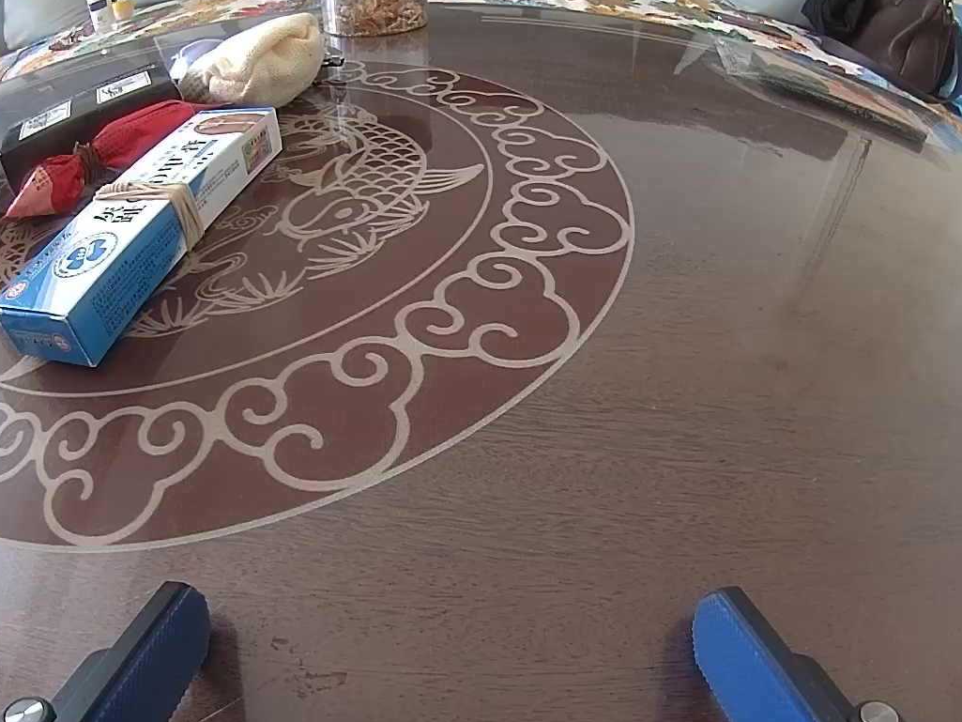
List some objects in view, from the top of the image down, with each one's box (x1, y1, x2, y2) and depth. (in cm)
cream cloth: [177, 14, 325, 107], 22.8 cm
black box: [0, 66, 180, 192], 21.5 cm
red cloth: [6, 100, 210, 220], 20.1 cm

